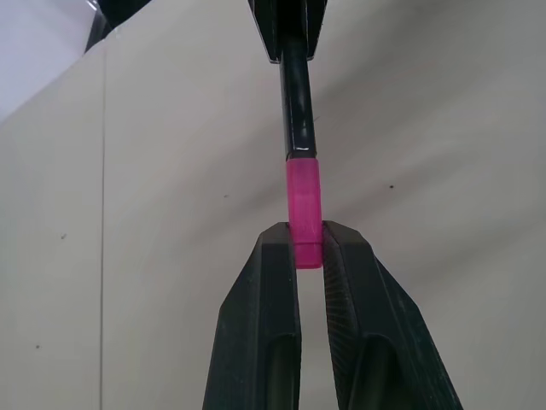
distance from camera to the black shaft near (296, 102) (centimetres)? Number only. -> 10.9
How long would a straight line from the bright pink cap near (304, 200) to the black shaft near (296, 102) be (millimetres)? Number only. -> 33
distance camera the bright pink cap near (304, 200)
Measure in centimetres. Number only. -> 9.9
